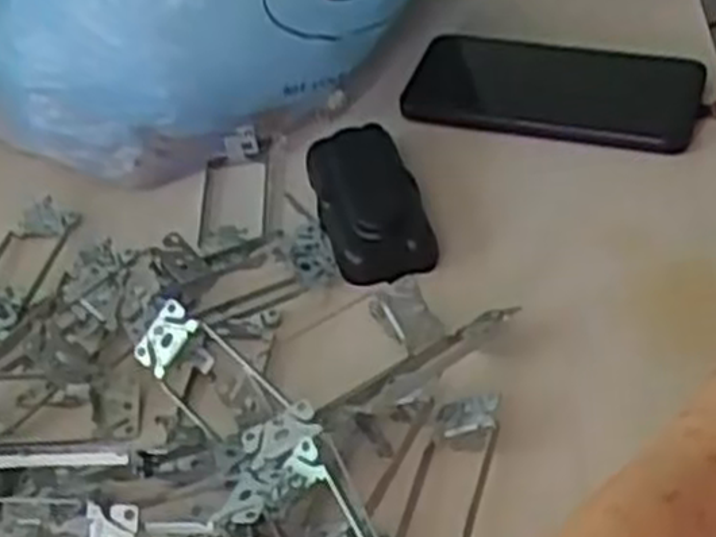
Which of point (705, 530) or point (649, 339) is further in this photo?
point (649, 339)

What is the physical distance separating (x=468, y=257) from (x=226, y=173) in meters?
0.17

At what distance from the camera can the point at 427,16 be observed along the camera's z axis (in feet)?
2.09

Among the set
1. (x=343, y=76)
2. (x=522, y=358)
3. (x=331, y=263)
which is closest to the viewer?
(x=522, y=358)

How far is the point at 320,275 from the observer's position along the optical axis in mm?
534

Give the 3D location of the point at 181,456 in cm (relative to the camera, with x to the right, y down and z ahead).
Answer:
(-7.7, 8.2, 45.5)

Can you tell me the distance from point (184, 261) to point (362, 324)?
0.11 meters

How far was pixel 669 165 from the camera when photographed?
55.5cm

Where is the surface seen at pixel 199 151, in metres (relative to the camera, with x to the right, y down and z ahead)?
(-0.090, -0.066, 0.604)

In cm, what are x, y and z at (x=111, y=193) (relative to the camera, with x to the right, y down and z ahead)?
(-14.0, -4.2, 60.7)

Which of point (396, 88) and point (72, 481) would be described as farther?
point (396, 88)

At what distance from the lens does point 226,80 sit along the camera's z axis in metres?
0.58

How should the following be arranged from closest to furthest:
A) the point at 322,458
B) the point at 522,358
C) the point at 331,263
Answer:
1. the point at 322,458
2. the point at 522,358
3. the point at 331,263

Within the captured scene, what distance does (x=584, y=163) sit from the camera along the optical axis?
569mm

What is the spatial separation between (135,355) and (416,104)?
0.23 m

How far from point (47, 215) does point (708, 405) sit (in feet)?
1.23

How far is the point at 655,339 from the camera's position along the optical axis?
480mm

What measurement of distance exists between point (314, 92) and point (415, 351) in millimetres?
198

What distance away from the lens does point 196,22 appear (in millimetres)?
545

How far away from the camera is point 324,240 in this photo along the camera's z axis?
21.71 inches

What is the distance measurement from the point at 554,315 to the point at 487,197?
0.10 metres

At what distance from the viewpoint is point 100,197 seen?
0.61m

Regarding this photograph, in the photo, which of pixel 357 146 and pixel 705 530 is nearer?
pixel 705 530
